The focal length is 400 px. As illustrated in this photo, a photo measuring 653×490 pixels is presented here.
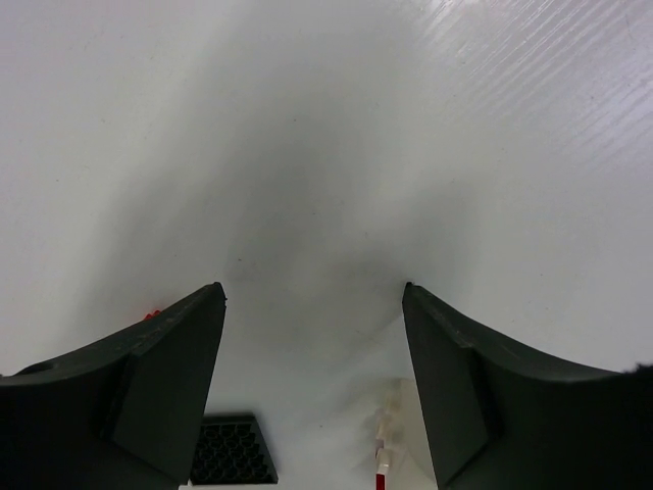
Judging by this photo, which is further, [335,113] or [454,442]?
[335,113]

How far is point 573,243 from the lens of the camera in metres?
0.134

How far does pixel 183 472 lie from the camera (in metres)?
0.110

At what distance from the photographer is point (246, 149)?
0.131 meters

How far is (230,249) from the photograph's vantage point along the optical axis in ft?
0.488

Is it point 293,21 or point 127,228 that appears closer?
point 293,21

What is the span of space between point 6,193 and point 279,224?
4.07 inches

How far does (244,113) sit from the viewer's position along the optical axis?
0.126m

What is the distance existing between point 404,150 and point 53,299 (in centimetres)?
15.7

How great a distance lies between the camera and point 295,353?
16.8 centimetres

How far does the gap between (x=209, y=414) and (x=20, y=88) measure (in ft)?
0.501

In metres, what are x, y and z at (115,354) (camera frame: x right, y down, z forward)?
(-0.045, 0.023, 0.083)

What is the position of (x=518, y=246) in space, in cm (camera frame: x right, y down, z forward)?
(6.4, 0.0, 13.6)

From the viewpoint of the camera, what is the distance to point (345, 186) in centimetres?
13.3

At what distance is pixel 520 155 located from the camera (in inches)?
4.83

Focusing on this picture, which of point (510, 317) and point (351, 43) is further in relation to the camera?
point (510, 317)

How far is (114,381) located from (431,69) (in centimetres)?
11.1
